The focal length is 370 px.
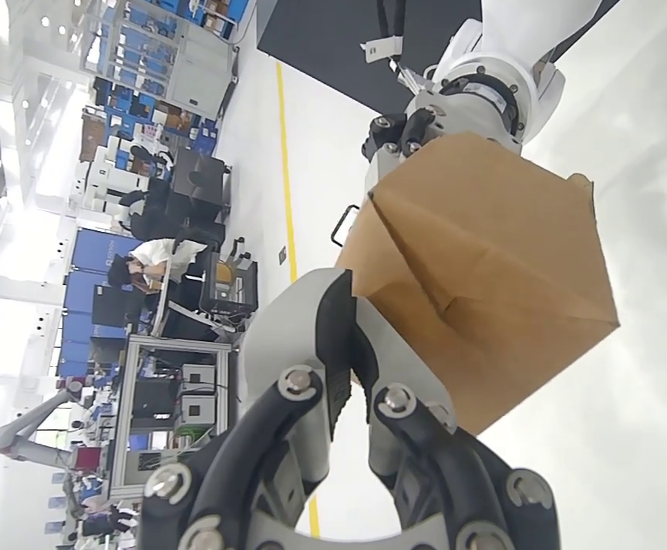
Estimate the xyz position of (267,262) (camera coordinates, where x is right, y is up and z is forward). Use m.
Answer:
(-0.556, 0.106, 3.187)

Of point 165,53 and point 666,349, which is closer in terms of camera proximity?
point 666,349

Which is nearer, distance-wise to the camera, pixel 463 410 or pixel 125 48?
pixel 463 410

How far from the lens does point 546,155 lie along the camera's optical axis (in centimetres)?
46.7

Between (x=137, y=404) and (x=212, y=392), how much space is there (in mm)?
692

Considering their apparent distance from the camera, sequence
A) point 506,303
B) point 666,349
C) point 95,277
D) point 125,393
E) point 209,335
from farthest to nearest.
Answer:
point 95,277 > point 209,335 > point 125,393 > point 666,349 > point 506,303

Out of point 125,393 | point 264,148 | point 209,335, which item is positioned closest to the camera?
point 125,393

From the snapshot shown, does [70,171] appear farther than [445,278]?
Yes

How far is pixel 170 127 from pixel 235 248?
10.890ft

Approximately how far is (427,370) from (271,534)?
0.185 feet

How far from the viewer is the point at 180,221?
3967 millimetres

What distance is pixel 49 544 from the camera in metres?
4.659

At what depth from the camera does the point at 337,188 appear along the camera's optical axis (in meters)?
2.361

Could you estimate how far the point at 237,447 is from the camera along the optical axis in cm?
7.3

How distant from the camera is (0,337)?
516.7 centimetres

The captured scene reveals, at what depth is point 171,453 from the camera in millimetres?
2820

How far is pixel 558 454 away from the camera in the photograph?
1.246ft

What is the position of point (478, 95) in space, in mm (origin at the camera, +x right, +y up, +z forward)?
(89, 111, 229)

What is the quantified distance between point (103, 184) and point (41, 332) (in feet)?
8.688

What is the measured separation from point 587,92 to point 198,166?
4864 millimetres

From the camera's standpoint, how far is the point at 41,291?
17.162 ft

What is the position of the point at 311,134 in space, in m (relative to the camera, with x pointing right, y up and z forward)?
(-0.169, 1.075, 2.903)

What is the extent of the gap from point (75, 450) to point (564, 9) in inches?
140.32
